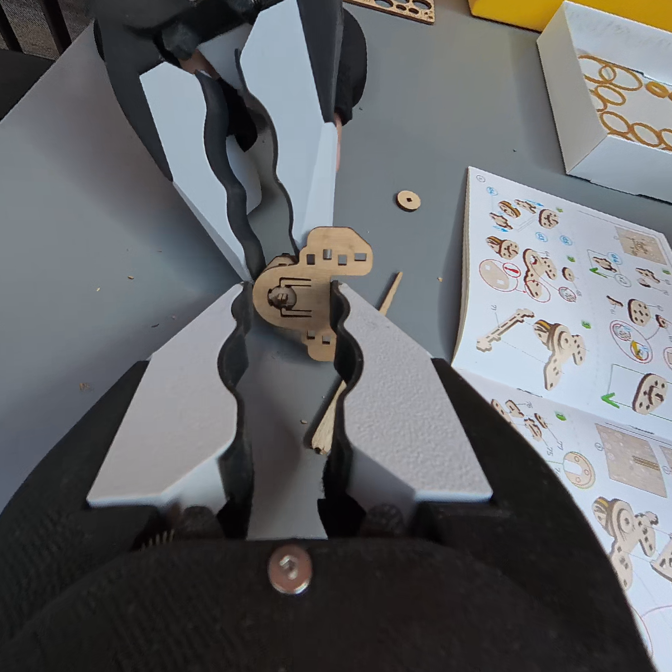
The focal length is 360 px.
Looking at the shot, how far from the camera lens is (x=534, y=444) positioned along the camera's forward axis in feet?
0.581

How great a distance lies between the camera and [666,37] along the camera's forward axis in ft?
1.137

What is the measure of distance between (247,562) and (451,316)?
17.4 centimetres

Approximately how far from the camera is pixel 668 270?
0.829ft

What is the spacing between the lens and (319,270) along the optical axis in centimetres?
13.9

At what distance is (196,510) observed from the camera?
6.0 centimetres

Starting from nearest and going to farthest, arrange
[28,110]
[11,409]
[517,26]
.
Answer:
[11,409] → [28,110] → [517,26]

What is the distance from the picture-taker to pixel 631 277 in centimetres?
24.0

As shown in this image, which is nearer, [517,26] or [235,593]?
[235,593]

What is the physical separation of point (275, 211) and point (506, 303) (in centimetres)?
13.4

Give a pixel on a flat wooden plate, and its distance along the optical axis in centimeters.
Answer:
[313,285], 14.3 centimeters

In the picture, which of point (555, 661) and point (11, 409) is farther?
point (11, 409)

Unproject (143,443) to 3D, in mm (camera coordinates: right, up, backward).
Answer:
(-39, -21, -70)

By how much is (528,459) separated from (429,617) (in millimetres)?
37

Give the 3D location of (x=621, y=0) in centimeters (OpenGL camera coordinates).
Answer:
(25.4, 30.5, -34.2)

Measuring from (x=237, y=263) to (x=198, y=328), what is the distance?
5.7cm

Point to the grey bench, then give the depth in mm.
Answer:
(50, 256), 156 mm

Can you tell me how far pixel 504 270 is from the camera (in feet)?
0.699

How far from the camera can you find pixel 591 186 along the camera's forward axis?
282 millimetres

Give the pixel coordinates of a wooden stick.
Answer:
[389,294]
